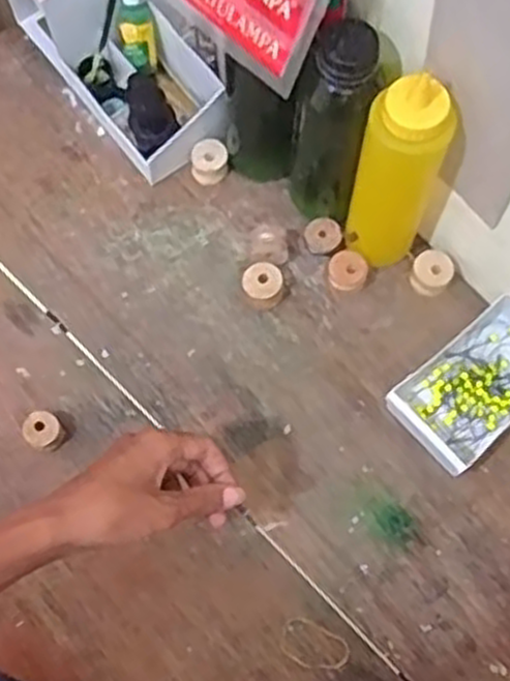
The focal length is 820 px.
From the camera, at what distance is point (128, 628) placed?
2.011 feet

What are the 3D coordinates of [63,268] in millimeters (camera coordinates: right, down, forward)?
(-168, -62, 726)

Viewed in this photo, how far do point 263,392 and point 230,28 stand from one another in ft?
0.897

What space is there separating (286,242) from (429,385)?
0.567 ft

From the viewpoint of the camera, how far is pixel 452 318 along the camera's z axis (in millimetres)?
699

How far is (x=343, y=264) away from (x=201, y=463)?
0.240 m

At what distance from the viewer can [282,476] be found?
0.651 metres

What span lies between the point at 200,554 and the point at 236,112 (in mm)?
375

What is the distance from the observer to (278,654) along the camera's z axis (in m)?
0.599

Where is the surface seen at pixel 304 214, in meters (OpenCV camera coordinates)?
(0.043, -0.109, 0.733)

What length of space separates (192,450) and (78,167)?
340mm

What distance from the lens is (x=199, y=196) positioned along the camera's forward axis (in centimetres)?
75.3

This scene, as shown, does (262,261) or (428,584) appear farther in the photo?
(262,261)

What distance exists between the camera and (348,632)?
603 millimetres

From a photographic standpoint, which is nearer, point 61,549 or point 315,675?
point 61,549

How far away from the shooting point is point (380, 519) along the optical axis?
640mm

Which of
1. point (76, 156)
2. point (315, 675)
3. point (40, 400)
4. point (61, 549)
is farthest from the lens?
point (76, 156)

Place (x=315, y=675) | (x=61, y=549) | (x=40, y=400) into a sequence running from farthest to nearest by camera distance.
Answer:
(x=40, y=400) > (x=315, y=675) > (x=61, y=549)

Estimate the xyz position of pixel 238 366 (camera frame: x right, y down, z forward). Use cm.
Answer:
(-1.4, 2.3, 68.4)

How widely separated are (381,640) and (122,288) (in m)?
0.360

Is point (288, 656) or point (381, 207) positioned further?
point (381, 207)

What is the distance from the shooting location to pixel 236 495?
0.548 metres

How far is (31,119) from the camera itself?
0.783m
